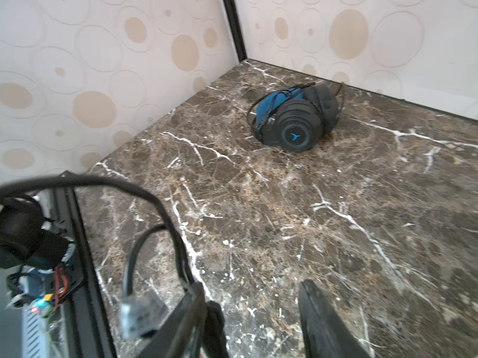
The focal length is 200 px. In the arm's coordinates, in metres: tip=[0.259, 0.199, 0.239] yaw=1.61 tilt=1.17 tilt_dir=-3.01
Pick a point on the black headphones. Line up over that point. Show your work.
Black headphones: pixel (298, 113)
Where the gripper would land: (289, 332)
Gap right in the picture ≈ 0.062 m
Gap up in the picture ≈ 0.303 m
Picture right, in the arm's axes = (cos(yaw), sin(yaw)) = (cos(1.61), sin(1.61)) = (-0.039, 0.999)
Picture up, in the arm's axes = (-sin(yaw), cos(yaw)) = (-0.999, -0.039)
Move = gap right * picture right + gap up * picture up = 0.062 * (-0.039, 0.999) + 0.303 * (-0.999, -0.039) = (-0.305, 0.050) m
New position = tip + move = (0.259, 0.199) + (-0.305, 0.050) = (-0.046, 0.249) m
Length of the move = sqrt((-0.305)^2 + 0.050^2) = 0.309 m
Lined up before moving (within 0.02 m)? 0.309 >= 0.02, so no
